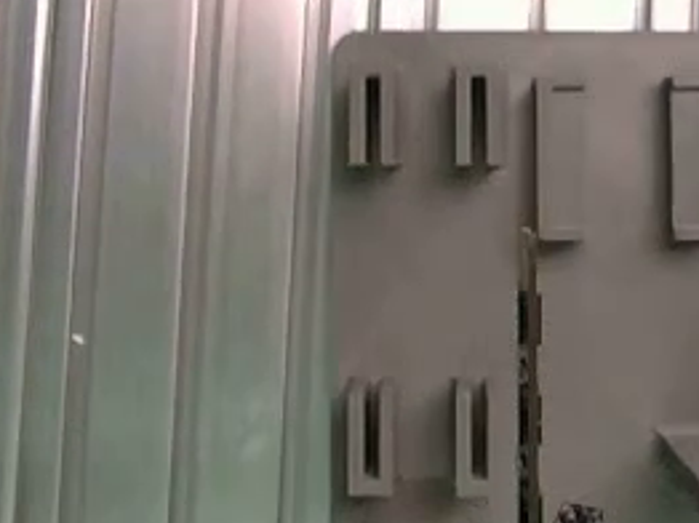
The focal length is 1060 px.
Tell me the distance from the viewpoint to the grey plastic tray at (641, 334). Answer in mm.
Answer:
373
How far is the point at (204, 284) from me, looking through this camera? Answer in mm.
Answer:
393
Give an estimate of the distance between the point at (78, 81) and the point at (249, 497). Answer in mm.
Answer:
163
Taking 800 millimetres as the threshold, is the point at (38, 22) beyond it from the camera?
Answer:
No
